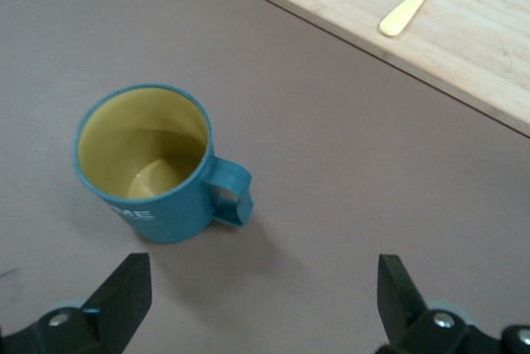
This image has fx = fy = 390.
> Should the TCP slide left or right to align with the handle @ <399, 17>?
The answer is right.
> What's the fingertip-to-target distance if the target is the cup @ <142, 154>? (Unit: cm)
Distance is 18.1 centimetres.
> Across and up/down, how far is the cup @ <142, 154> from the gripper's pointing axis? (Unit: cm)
Go 10.4 centimetres left and 3.0 centimetres up.
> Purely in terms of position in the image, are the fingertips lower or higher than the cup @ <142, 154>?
In the image, the fingertips appear lower than the cup @ <142, 154>.
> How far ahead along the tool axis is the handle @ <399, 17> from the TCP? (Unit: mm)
260 millimetres along the approach axis.
